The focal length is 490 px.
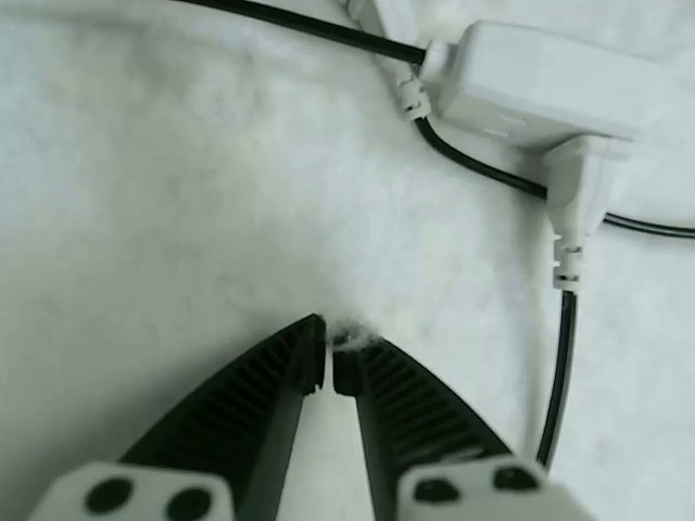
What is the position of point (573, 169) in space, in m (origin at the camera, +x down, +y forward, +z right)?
(-0.025, 0.134, 0.059)

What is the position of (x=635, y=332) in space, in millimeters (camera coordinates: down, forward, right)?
(21, 144, 82)

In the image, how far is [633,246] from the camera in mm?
145

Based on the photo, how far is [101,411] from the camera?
5.24 inches

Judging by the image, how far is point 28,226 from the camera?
0.136m

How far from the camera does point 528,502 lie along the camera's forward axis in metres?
0.073

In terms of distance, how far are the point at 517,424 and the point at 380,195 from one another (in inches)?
2.98

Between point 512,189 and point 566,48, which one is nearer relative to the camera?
point 566,48

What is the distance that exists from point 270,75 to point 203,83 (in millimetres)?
20

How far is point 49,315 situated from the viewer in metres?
0.134

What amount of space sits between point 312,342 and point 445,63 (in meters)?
0.083

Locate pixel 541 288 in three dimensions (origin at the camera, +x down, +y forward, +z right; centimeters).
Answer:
(0.8, 14.5, 5.4)

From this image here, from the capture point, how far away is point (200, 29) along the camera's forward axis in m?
0.144

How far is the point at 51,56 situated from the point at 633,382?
0.193 metres

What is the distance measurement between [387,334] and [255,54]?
9.1 cm

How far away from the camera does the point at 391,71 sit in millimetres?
145

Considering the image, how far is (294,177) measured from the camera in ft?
0.468

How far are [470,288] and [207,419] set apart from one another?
82 mm

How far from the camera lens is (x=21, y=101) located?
5.48 inches
